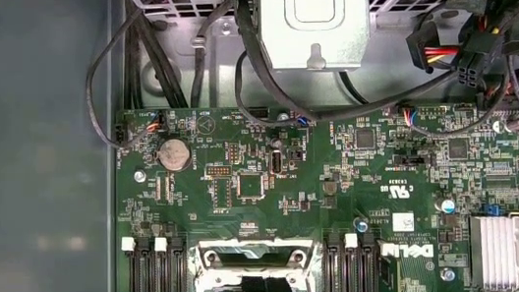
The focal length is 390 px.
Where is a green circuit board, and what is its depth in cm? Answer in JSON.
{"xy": [366, 179], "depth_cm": 24.8}
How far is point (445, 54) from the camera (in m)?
0.231
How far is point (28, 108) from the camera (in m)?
0.159
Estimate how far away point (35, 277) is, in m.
0.164
